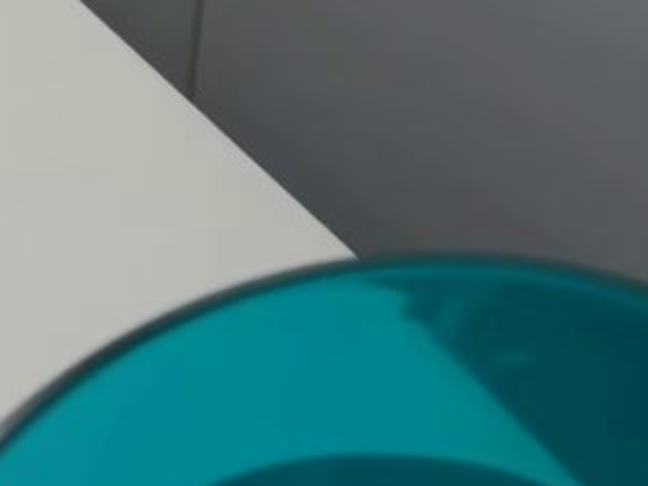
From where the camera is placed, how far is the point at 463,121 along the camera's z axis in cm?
46.1

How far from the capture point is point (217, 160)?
35.2cm

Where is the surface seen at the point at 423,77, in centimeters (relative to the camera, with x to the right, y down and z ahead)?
(3.4, -5.7, 46.3)

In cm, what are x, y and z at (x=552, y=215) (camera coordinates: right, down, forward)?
(7.8, -0.9, 45.1)

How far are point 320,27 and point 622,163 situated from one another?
0.13 meters

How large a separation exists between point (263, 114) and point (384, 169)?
0.06 meters

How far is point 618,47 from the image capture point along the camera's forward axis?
0.40 metres

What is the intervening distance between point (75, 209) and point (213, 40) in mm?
208

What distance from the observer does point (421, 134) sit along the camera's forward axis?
0.48 metres

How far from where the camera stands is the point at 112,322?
32.0 centimetres

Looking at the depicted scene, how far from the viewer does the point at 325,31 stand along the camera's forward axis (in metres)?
0.49

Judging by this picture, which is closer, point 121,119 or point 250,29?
point 121,119

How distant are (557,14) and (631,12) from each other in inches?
1.05

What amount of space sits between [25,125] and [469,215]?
184 millimetres

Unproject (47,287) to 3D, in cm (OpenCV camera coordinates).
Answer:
(-6.6, 1.1, 32.3)

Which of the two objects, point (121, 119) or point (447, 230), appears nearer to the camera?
point (121, 119)

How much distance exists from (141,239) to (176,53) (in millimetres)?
232

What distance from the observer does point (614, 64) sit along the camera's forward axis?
40.7 cm

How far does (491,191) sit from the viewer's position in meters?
0.47

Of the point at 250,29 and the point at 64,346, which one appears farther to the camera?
the point at 250,29

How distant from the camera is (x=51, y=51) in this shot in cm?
36.6
